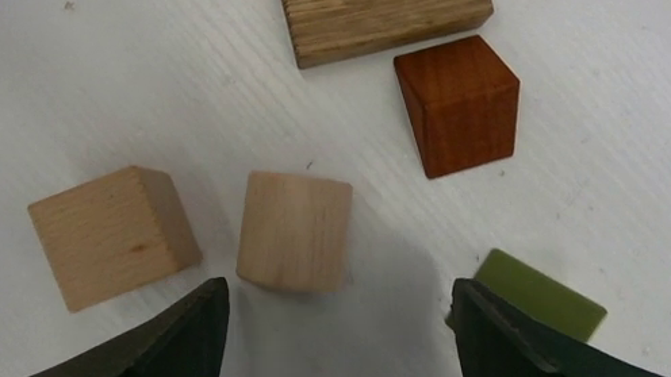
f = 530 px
Told to pick the object farther left in the photo, which should the robot choose: the dark red wooden cube located at (x=457, y=104) or the pale tan wooden cube located at (x=295, y=230)?
=> the pale tan wooden cube
If the dark red wooden cube located at (x=457, y=104) were pushed a little toward the right edge of the frame, would it get farther from the centre?
=> yes
If this image loads line by line from the bottom up, which of the pale tan wooden cube located at (x=295, y=230) or the flat olive-green wooden block located at (x=539, y=297) appears on screen first?
=> the flat olive-green wooden block
Between the flat olive-green wooden block located at (x=539, y=297) and the pale tan wooden cube located at (x=295, y=230), which would max() with key set to pixel x return, the flat olive-green wooden block located at (x=539, y=297) or the pale tan wooden cube located at (x=295, y=230)?
=> the flat olive-green wooden block
